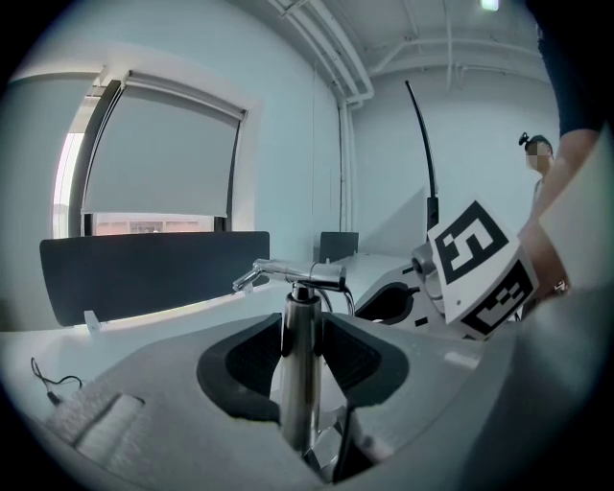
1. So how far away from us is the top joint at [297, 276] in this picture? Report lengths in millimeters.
89 mm
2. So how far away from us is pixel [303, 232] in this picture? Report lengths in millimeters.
977 mm
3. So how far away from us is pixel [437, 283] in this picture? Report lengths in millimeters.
98 mm
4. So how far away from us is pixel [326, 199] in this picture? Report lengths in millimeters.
1218 mm
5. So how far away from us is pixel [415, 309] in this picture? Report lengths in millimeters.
115 mm
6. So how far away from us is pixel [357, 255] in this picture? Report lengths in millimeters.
1452 mm
